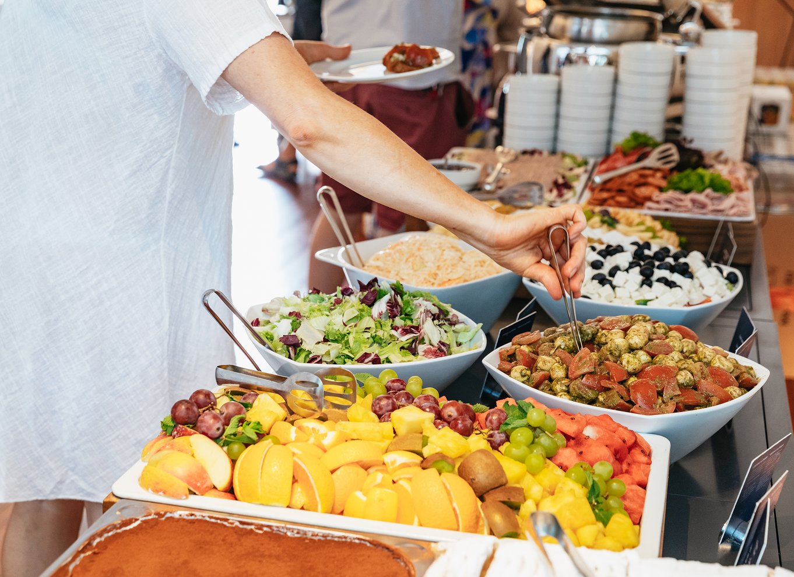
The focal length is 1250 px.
Operator: What depth does the camera see the fruit platter at x=410, y=464 at?
Robot: 1.16 m
Operator: How far off is the white bowl at x=664, y=425 from whoever took this picture?
Robot: 1.27 m
Operator: At what distance from the camera does the spot at pixel x=285, y=454 appear?
Robot: 1.14 m
